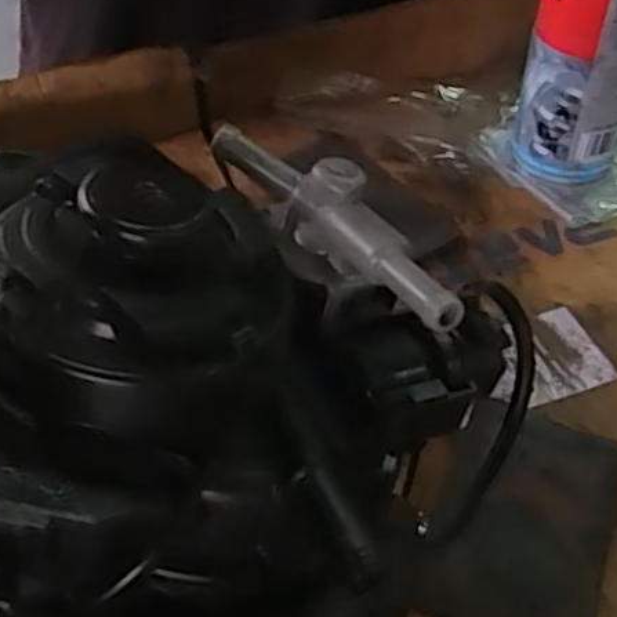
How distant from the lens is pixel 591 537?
1.154 ft

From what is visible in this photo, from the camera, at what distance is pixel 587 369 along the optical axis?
0.421m

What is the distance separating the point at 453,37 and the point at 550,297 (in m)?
0.212

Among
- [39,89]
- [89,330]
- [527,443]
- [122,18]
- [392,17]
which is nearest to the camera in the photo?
[89,330]

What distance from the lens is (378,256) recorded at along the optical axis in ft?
0.626

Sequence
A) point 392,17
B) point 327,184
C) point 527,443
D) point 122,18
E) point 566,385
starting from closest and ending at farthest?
point 327,184, point 527,443, point 566,385, point 392,17, point 122,18

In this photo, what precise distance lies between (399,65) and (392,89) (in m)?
0.019

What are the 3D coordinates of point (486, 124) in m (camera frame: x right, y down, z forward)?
(0.119, -0.123, 0.553)

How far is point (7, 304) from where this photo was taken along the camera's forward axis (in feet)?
0.526

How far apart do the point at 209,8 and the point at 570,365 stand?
336mm

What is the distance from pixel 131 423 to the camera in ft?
0.539

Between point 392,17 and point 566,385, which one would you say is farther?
point 392,17

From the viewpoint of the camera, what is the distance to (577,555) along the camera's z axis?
0.345 metres

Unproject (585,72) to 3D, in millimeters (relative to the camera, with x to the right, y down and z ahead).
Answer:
(155, -132, 459)

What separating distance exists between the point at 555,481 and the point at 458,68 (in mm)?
327

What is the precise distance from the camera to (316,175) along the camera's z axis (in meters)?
0.207

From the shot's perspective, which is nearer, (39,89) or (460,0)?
(39,89)

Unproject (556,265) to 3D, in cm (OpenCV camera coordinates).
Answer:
(14.0, -2.4, 46.9)

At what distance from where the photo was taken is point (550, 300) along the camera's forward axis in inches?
17.89

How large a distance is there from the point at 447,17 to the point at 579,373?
0.266 meters

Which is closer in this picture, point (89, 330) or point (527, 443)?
point (89, 330)

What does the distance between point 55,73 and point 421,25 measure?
24.0 centimetres

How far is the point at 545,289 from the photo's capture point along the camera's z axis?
458mm
